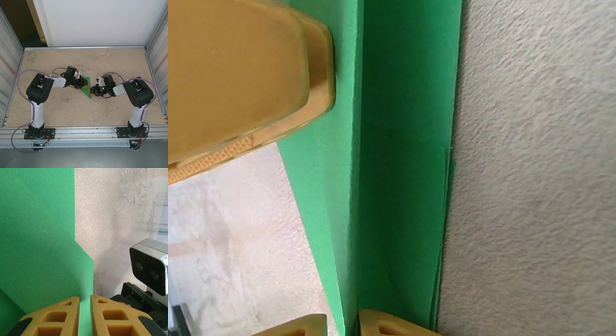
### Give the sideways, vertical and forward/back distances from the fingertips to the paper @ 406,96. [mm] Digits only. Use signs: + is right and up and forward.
[12, 53, 10]

